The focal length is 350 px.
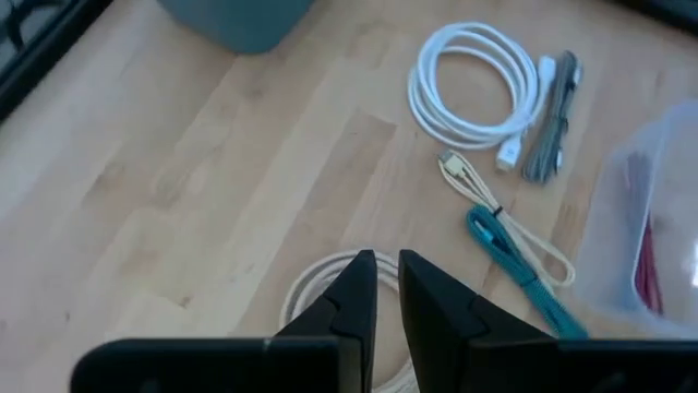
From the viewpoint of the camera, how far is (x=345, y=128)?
367 millimetres

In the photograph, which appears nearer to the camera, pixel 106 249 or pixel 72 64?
pixel 106 249

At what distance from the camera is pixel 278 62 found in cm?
38.3

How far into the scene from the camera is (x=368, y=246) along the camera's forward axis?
0.335 m

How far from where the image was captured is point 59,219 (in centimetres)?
32.3

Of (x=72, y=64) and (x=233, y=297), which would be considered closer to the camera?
(x=233, y=297)

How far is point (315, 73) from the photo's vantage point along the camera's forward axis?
0.382 metres

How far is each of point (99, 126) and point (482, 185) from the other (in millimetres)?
389

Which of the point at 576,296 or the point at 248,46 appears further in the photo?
the point at 248,46

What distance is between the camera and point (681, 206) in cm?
36.7

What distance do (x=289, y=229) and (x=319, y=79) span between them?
0.167 meters

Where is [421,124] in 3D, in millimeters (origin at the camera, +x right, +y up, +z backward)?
(73, 79, -372)

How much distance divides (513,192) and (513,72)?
5.51 inches

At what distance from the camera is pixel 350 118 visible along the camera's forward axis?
1.214 feet

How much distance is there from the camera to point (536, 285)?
32.2 centimetres

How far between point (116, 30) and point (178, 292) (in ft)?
0.966

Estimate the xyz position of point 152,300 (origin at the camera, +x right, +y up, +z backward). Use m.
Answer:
(-0.176, -0.089, -0.309)
